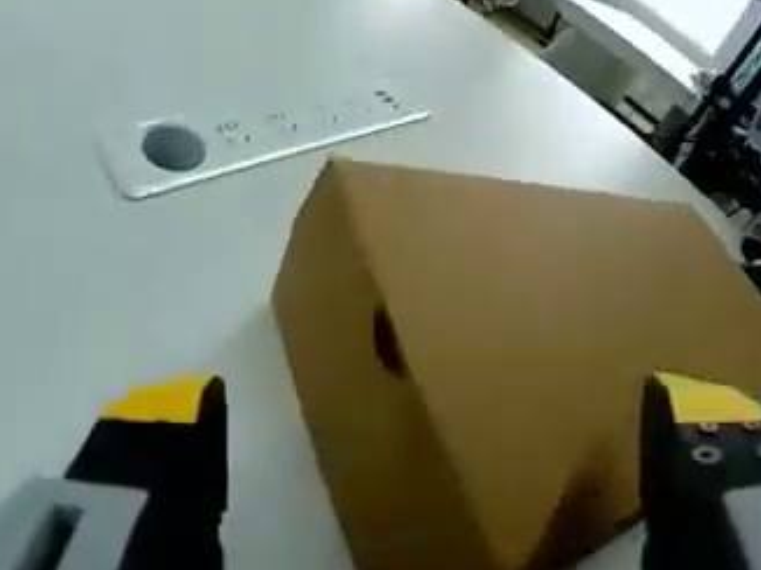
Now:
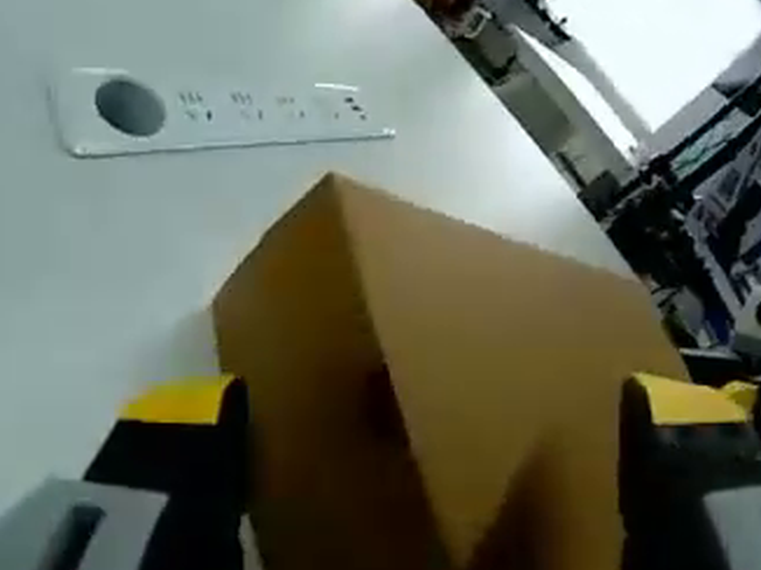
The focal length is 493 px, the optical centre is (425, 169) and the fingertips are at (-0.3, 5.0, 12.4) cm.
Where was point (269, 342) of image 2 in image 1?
[313, 321]
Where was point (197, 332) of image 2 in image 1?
[263, 323]
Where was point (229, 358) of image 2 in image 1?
[289, 337]
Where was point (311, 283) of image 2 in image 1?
[331, 262]
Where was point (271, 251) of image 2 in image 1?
[300, 240]
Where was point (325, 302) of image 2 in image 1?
[345, 277]
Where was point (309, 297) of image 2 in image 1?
[333, 276]
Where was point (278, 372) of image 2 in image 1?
[324, 347]
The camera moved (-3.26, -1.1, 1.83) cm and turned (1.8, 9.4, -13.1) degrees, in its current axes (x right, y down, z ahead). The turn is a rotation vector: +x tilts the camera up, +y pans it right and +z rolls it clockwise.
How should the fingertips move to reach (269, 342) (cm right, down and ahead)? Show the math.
In image 1: (313, 321)
Lens distortion: large, but it mostly cancels out here
Corrected for the turn = (313, 321) rotated by (-1.8, -9.4, 13.1) degrees = (186, 306)
Shift in x = 186 - 269 = -83 px
Pixels from centre = 186 - 425 = -239 px
Depth = (focal length * move right - pixels from centre * move ahead) / shift = (493 * (-3.26) - (-239) * 1.83) / (-83) = (-1607.18 - (-437.37)) / (-83) = -1169.81 / (-83) = 14.1 cm
Right of the camera: about -4.8 cm
Down from the camera: about 5.4 cm
From the fingertips = (right, down, depth) - fingertips = (-4.8, 5.4, 14.1) - (-0.3, 5.0, 12.4) = (-4.5, 0.4, 1.7) cm
If I closed now, would that point be between the fingertips? no
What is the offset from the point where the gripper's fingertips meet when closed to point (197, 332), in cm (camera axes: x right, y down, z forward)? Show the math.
In image 1: (263, 323)
Lens distortion: too large to triangulate
Depth: about 17.7 cm
Right of the camera: about -9.3 cm
Down from the camera: about 6.6 cm
From the fingertips = (right, down, depth) - fingertips = (-9.3, 6.6, 17.7) - (-0.3, 5.0, 12.4) = (-9.0, 1.6, 5.3) cm
If I closed now, would that point be between the fingertips? no
